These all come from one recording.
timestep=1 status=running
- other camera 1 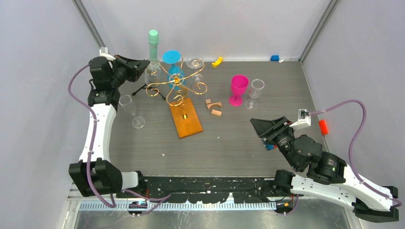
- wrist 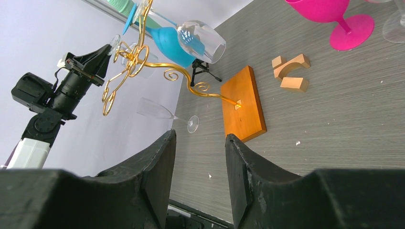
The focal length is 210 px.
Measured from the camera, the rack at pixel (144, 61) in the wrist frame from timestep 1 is 42.0 cm away.
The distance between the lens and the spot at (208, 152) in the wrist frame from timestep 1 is 64.1 cm.
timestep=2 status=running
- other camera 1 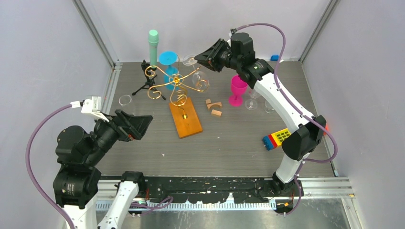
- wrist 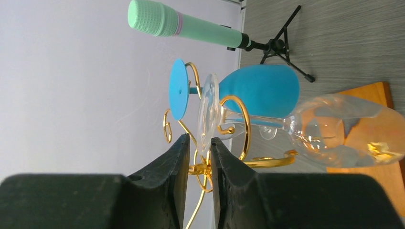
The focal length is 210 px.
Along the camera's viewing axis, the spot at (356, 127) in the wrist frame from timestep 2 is 20.8 cm out.
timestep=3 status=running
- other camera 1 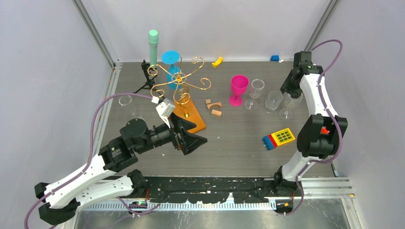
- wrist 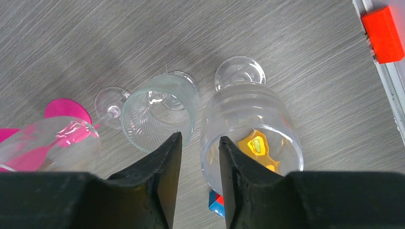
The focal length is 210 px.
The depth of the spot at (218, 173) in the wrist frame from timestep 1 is 57.9 cm.
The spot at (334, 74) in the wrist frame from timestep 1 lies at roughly 40.0 cm from the camera.
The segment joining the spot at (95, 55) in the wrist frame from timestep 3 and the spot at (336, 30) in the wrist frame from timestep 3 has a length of 31.5 cm.
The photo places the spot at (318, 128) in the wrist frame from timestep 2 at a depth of 20.3 cm.
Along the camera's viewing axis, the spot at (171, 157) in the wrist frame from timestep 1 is 12.5 cm out.
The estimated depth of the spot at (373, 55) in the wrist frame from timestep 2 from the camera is 36.1 cm.
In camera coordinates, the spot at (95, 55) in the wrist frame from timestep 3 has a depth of 28.2 cm.
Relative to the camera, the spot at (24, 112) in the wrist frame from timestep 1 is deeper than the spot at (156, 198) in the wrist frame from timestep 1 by 58.2 cm.
